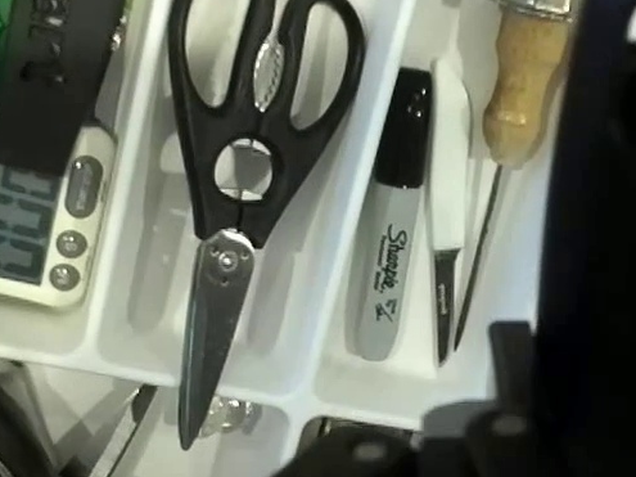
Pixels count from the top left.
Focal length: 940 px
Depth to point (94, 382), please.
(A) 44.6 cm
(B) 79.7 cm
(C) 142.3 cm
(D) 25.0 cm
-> (A)
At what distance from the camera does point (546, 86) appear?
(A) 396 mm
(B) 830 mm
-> (A)
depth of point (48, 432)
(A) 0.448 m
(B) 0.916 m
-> (A)
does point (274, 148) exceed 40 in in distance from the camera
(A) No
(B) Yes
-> (A)
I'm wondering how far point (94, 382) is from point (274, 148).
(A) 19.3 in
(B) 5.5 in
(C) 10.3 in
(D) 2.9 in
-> (B)
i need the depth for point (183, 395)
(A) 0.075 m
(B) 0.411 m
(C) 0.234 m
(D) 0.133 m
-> (B)
